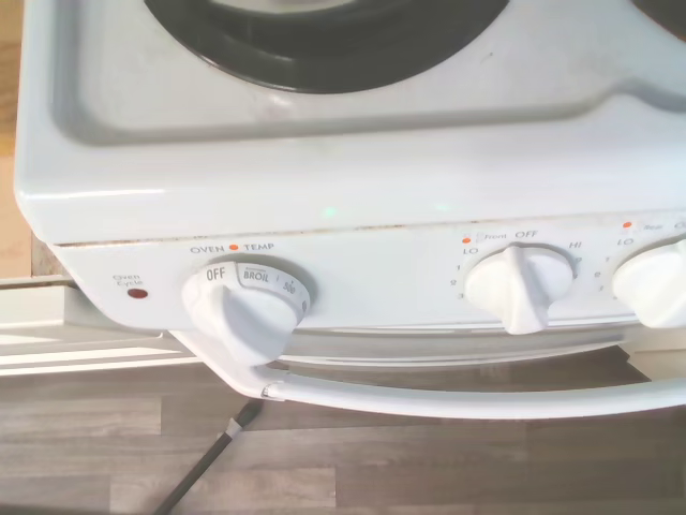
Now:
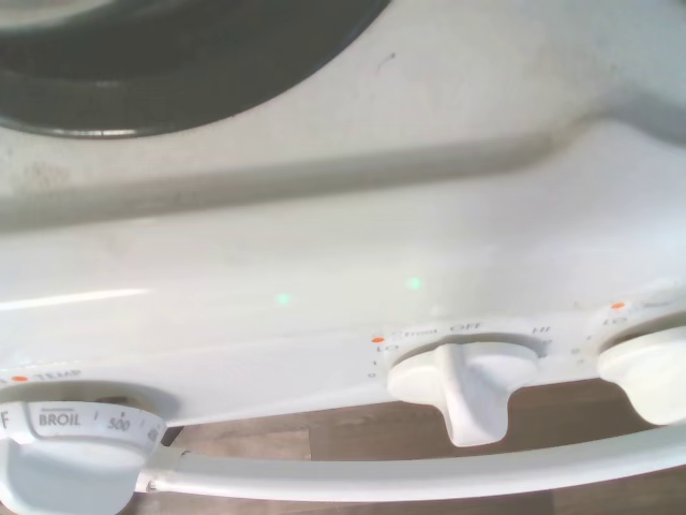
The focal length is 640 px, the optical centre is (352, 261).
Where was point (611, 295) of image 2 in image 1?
[624, 210]
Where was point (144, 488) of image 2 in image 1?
[260, 393]
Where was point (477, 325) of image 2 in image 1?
[533, 233]
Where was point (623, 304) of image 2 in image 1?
[630, 223]
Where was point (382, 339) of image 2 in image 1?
[469, 240]
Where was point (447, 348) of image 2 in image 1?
[513, 248]
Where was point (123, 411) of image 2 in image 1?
[293, 280]
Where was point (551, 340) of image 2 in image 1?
[581, 258]
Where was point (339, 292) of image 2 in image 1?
[452, 189]
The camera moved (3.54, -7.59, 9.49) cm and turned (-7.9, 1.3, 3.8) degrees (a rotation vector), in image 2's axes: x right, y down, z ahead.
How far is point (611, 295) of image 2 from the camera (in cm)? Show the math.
Match in image 1: (624, 210)
Lens distortion: small
With the camera's turn undone = (624, 210) rotated by (7.9, -1.3, -3.8) degrees = (606, 103)
Disparity in y = 103 - 295 = -192 px
Pixels from centre = 103 - 261 = -158 px
Depth = (focal length × move down - pixels from centre × move ahead) / disparity = (640 × (-7.59) - (-158) × 9.49) / (-192) = (-4857.6 - (-1499.42)) / (-192) = -3358.18 / (-192) = 17.5 cm
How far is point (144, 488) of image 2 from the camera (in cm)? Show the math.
Match in image 1: (260, 393)
Lens distortion: small
With the camera's turn undone = (260, 393) rotated by (7.9, -1.3, -3.8) degrees = (253, 309)
Disparity in y = 309 - 488 = -179 px
Pixels from centre = 309 - 261 = 48 px
Depth = (focal length × move down - pixels from centre × move ahead) / disparity = (640 × (-7.59) - 48 × 9.49) / (-179) = (-4857.6 - 455.52) / (-179) = -5313.12 / (-179) = 29.7 cm
